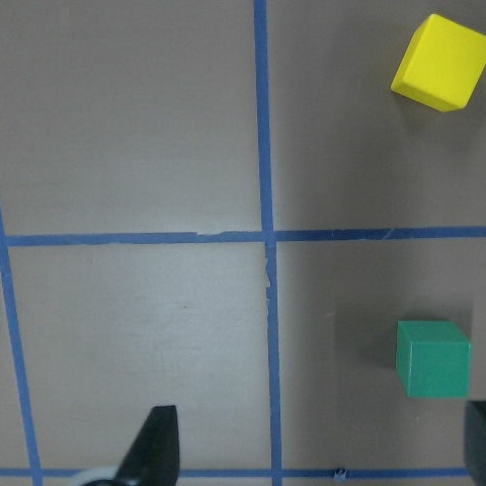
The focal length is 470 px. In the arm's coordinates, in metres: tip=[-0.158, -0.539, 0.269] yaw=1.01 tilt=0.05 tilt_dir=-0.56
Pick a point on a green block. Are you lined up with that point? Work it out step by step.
Green block: pixel (434, 351)
Going straight down, the gripper lands at: (297, 261)
Error right in the image ≈ 0.109 m
Error up in the image ≈ -0.068 m
Image right, in the arm's axes = (cos(yaw), sin(yaw)) = (cos(1.01), sin(1.01)) = (0.532, 0.847)
Image up, in the arm's axes = (-sin(yaw), cos(yaw)) = (-0.847, 0.532)
Move = error right × image right + error up × image up = 0.109 × (0.532, 0.847) + (-0.068) × (-0.847, 0.532) = (0.116, 0.056) m
New position = tip + move = (-0.158, -0.539) + (0.116, 0.056) = (-0.042, -0.483) m
Length of the move = √(0.116² + 0.056²) = 0.129 m
Lined up (within 0.02 m)? 0.129 ≥ 0.02, so no
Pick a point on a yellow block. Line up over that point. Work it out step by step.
Yellow block: pixel (446, 56)
Going straight down, the gripper lands at: (297, 261)
Error right in the image ≈ 0.106 m
Error up in the image ≈ 0.156 m
Image right, in the arm's axes = (cos(yaw), sin(yaw)) = (cos(1.01), sin(1.01)) = (0.532, 0.847)
Image up, in the arm's axes = (-sin(yaw), cos(yaw)) = (-0.847, 0.532)
Move = error right × image right + error up × image up = 0.106 × (0.532, 0.847) + 0.156 × (-0.847, 0.532) = (-0.076, 0.173) m
New position = tip + move = (-0.158, -0.539) + (-0.076, 0.173) = (-0.234, -0.366) m
Length of the move = √((-0.076)² + 0.173²) = 0.189 m
Lined up to begin with (within 0.02 m)? 0.189 ≥ 0.02, so no
